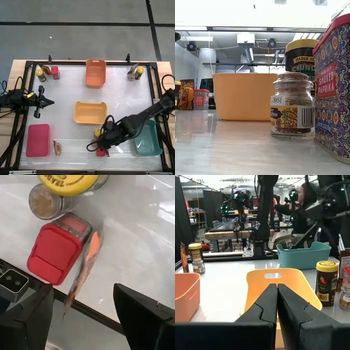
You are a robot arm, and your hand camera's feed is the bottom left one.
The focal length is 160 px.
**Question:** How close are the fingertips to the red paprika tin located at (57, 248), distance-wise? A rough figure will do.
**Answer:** 7 cm.

